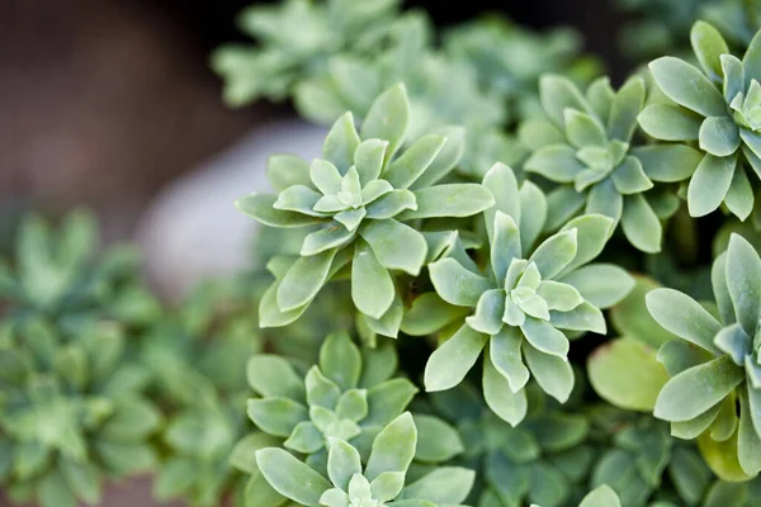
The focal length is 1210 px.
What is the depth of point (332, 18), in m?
0.460
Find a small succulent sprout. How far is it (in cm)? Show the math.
Position in the image: (524, 301)
Edges: (486, 399), (544, 199)
Span in pixels = sqrt((544 - 486)**2 + (399 - 199)**2) = 208 px
Actual span ~ 5.4 cm
Distance = focal length * actual span / span in pixels = 1210 * 5.4 / 208 = 31.4 cm
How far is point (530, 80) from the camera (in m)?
0.459
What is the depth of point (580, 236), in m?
0.324
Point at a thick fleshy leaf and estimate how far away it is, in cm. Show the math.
Position in the image: (449, 200)
Edges: (398, 216), (492, 195)
Span in pixels = sqrt((492 - 398)**2 + (216 - 195)**2) = 96 px
Actual span ~ 2.5 cm
Distance = focal length * actual span / span in pixels = 1210 * 2.5 / 96 = 31.5 cm
